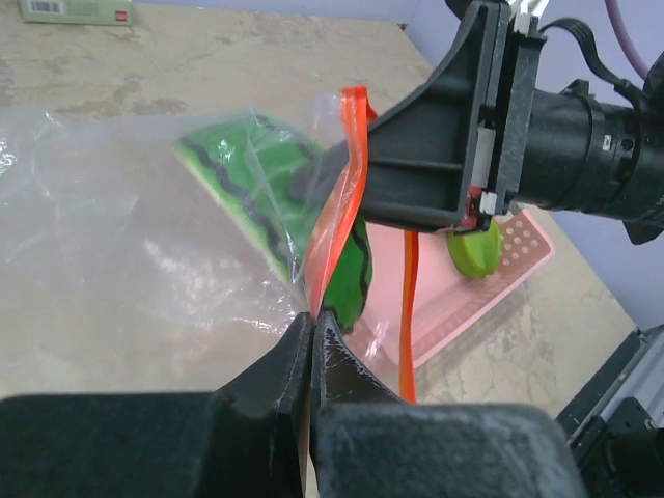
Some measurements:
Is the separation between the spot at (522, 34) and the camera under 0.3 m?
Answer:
yes
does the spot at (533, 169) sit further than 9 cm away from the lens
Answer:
yes
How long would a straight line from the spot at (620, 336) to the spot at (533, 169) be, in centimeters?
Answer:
53.9 cm
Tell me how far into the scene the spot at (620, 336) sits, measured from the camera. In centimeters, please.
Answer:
58.8 cm
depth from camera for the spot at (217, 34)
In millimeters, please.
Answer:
555 mm
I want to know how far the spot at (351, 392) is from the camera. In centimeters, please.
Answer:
3.4 cm
